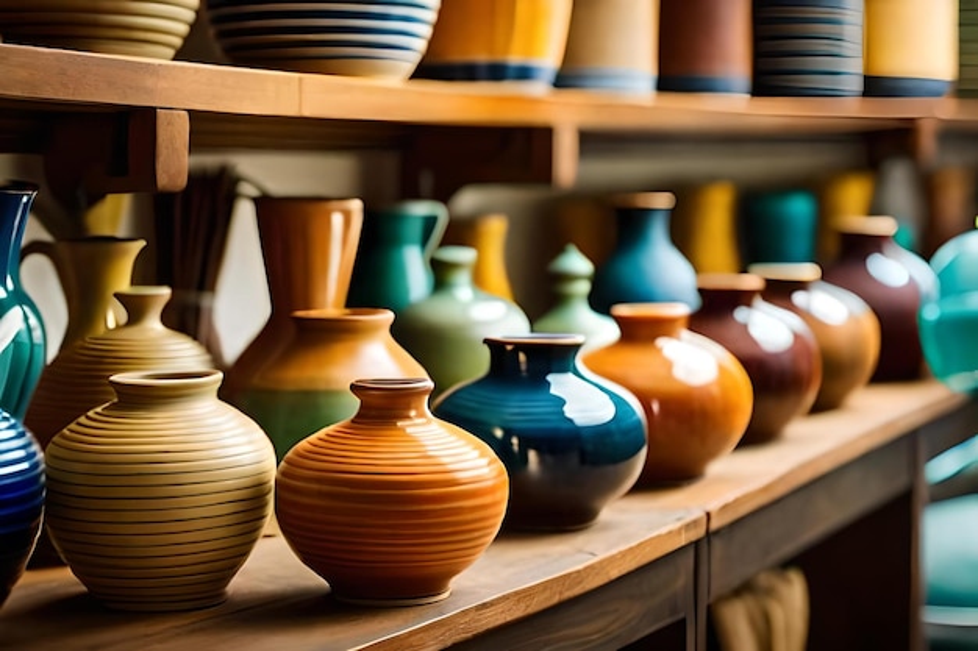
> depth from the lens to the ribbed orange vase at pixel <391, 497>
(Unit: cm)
175.7 cm
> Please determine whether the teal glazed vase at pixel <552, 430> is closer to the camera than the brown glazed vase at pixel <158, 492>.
no
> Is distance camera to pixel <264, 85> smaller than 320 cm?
yes
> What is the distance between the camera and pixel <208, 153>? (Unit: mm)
2316 mm
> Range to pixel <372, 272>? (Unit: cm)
233.7 cm
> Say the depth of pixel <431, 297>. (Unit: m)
2.281 m
